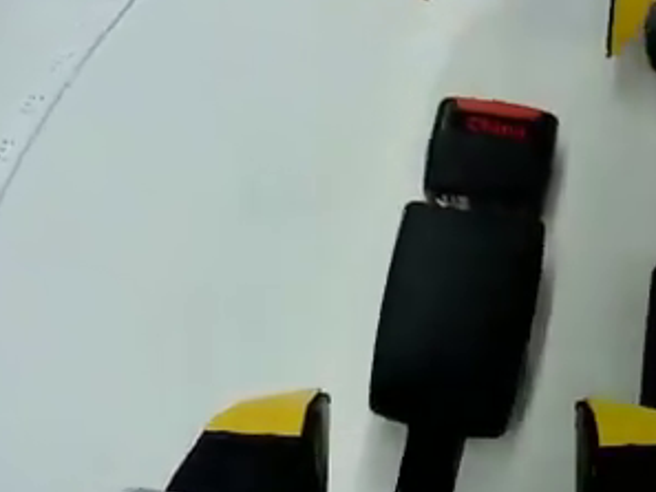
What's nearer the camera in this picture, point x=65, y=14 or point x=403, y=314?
It looks like point x=403, y=314 is nearer.
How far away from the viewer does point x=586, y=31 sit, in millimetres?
Roughly 207 millimeters.
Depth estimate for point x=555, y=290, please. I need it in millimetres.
That's 165 millimeters.
